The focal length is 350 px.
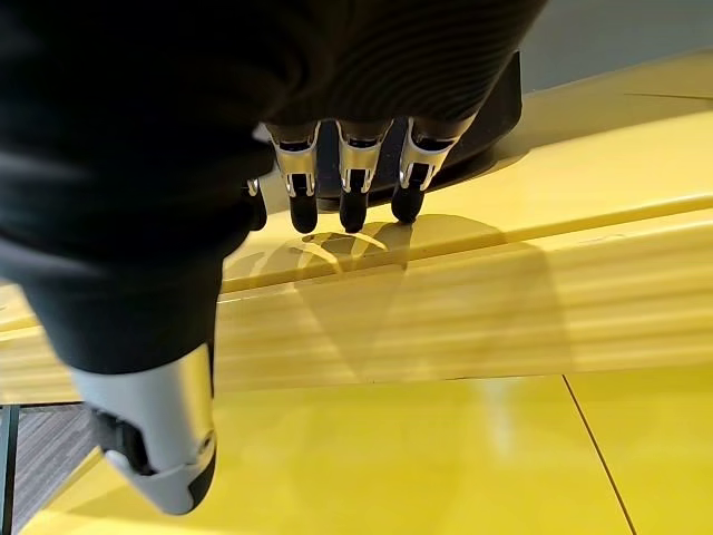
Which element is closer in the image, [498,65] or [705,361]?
[498,65]

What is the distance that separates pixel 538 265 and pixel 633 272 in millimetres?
26

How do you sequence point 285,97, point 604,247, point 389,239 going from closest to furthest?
point 285,97 < point 604,247 < point 389,239

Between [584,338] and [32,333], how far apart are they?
271 millimetres

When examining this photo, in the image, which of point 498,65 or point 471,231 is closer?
point 498,65

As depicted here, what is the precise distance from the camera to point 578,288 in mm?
113

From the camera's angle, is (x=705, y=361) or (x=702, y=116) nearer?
(x=705, y=361)

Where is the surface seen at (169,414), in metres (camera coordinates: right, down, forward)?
(-0.034, 0.026, 0.072)

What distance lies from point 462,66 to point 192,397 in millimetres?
87

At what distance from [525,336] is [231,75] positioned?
121 millimetres

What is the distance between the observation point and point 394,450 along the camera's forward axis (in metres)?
0.425

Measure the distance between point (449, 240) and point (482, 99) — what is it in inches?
2.02

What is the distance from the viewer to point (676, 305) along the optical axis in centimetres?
10.8

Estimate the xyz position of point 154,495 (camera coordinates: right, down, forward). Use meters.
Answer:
(-0.042, 0.048, 0.081)

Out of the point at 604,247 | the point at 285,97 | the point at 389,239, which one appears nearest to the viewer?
the point at 285,97

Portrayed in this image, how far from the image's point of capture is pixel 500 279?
4.63 inches

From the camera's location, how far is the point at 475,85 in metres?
0.078

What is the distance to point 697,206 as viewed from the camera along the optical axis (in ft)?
0.344

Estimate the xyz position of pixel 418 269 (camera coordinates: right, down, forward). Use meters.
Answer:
(0.028, -0.005, 0.125)

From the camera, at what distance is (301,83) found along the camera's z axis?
5.9 centimetres

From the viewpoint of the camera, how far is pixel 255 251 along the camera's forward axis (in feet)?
0.585

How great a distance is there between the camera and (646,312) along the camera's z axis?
0.366 feet
